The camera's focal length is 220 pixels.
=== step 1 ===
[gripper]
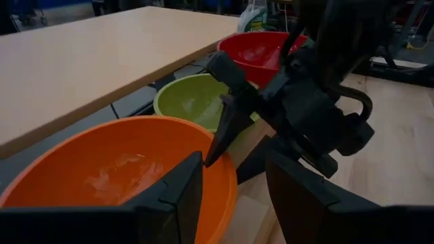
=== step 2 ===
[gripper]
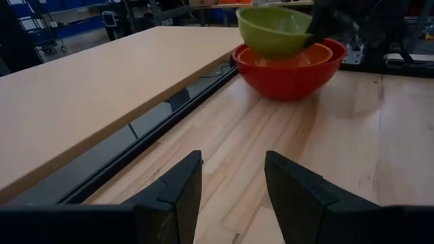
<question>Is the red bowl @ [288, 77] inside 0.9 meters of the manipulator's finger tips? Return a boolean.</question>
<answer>true</answer>
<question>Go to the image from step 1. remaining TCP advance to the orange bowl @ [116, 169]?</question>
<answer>0.158 meters</answer>
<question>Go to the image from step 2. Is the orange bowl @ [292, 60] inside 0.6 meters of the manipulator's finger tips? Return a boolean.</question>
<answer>true</answer>
